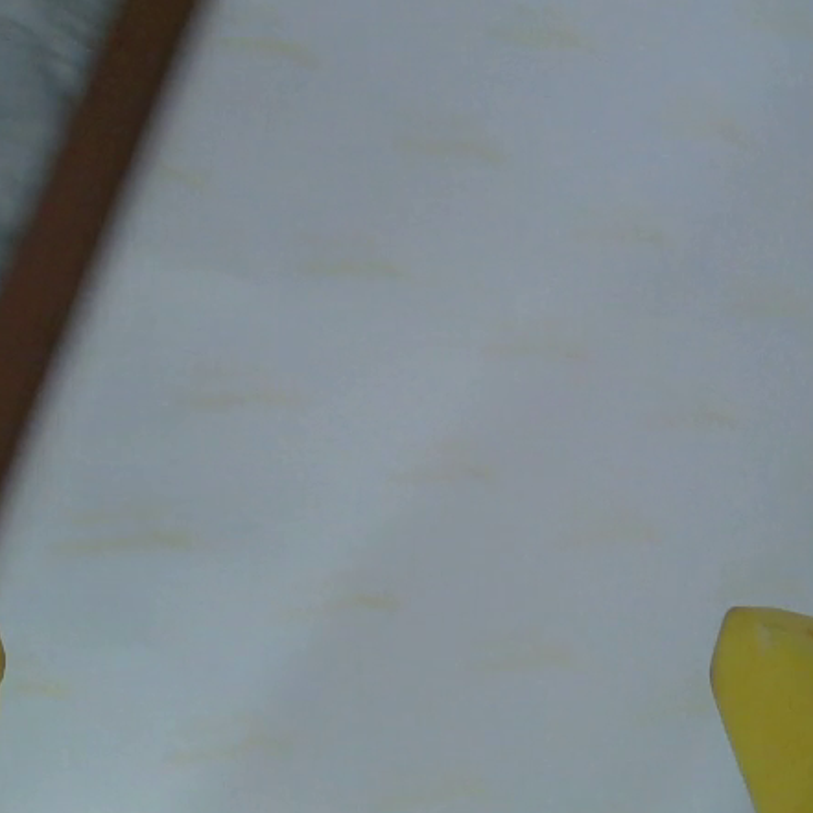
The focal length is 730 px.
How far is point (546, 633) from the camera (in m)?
0.212
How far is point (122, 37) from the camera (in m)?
0.179
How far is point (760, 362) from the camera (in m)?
0.232
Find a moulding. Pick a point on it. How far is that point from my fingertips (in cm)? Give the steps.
Where the fingertips would meet: pixel (356, 649), depth ≈ 9.3 cm
Moulding: pixel (41, 303), depth ≈ 17.5 cm
Ahead = object depth - fingertip depth = 17.5 - 9.3 = 8.2 cm
Right of the fingertips ≈ -7.5 cm
Down from the fingertips ≈ -5.3 cm
Distance = √(ahead² + right² + down²) = √(8.2² + (-7.5)² + (-5.3)²) = 12.3 cm
